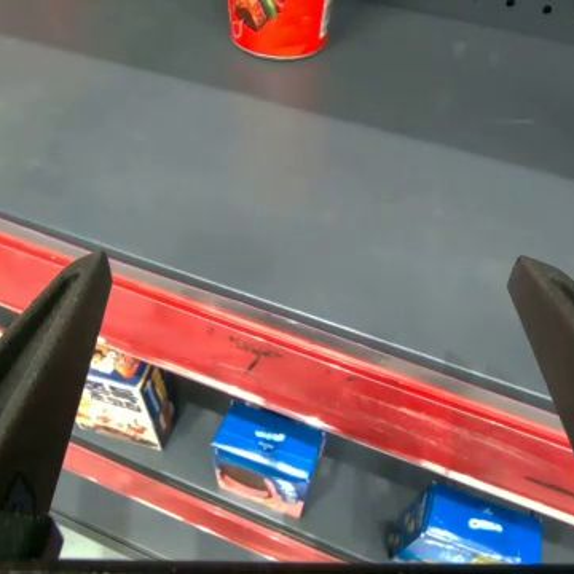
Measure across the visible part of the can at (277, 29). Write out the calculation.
Physical span: about 6.3 cm
Endpoints: (231, 29), (327, 29)
Apparent span = 327 - 231 = 96 px
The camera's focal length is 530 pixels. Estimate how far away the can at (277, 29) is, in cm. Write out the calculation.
Distance = focal length * physical span / apparent span = 530 * 6.3 / 96 = 34.8 cm
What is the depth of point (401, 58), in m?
0.350
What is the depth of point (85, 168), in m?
0.280
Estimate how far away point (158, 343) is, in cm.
24.9
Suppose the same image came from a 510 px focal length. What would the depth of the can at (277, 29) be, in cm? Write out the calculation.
Distance = focal length * physical span / apparent span = 510 * 6.3 / 96 = 33.5 cm
